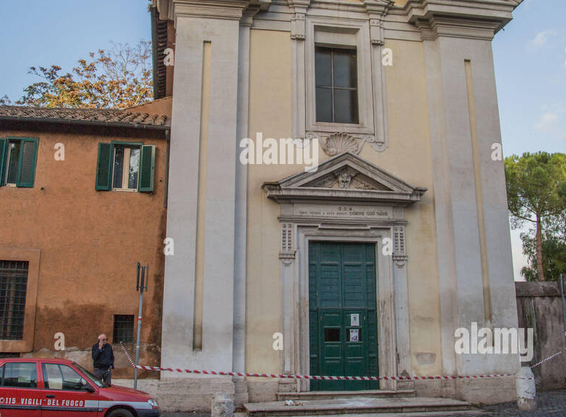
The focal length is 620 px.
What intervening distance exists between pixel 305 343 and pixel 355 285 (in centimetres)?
178

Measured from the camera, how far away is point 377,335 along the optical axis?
1398 centimetres

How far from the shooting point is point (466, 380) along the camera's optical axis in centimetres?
1361

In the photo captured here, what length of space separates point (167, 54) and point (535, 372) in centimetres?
1307

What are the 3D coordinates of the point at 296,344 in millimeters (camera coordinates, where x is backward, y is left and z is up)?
(-13426, -279, -2898)

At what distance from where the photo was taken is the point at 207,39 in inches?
563

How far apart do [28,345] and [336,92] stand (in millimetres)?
9254

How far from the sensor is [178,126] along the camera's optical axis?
1377 centimetres

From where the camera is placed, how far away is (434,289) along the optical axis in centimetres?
1436

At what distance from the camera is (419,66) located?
15663 millimetres

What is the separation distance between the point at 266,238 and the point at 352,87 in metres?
4.57

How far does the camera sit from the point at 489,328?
46.4 feet

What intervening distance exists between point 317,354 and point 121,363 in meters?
4.36

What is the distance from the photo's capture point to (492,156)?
15.0 metres

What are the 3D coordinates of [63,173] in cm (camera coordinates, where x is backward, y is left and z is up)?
(-1469, 521, 84)

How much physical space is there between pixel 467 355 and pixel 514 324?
1.42 metres

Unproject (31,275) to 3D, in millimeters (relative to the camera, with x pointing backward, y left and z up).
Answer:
(-14081, 5676, -1515)

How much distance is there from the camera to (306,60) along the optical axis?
1509 centimetres
